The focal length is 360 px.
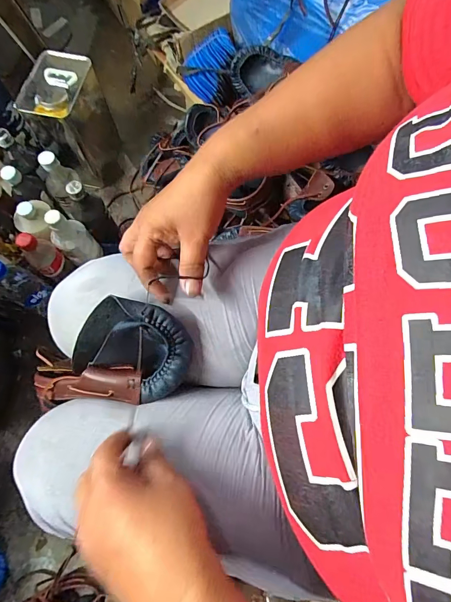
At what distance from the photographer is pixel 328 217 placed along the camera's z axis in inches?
10.42

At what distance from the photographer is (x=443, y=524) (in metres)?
0.128

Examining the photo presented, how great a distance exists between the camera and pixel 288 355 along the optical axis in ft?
0.751

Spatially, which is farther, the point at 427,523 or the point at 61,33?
the point at 61,33

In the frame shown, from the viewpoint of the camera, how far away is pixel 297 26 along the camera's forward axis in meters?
0.532

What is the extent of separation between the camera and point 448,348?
13.5 cm

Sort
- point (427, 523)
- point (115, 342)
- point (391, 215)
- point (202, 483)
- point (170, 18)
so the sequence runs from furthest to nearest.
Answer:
point (170, 18)
point (115, 342)
point (202, 483)
point (391, 215)
point (427, 523)

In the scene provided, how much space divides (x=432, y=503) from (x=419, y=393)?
39 millimetres

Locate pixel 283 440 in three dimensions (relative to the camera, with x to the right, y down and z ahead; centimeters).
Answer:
(3.7, 8.8, 22.9)

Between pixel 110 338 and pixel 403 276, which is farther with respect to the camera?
pixel 110 338

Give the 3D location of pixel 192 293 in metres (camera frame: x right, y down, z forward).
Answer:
(-0.029, -0.008, 0.323)

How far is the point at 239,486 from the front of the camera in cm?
29.8

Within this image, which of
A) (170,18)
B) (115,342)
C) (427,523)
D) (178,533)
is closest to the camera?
(427,523)

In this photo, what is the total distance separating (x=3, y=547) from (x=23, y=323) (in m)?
0.411

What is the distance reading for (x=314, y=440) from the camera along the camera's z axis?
0.208m

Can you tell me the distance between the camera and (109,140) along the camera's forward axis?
36.25 inches

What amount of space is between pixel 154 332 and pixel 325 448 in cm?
18.4

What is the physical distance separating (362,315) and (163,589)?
18.9cm

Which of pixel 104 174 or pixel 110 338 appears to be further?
pixel 104 174

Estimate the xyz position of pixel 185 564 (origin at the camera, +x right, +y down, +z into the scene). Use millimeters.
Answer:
(-23, 155, 219)

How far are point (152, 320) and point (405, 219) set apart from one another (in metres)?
0.233

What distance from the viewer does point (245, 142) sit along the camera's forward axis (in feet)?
0.937

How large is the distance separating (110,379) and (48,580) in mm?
523
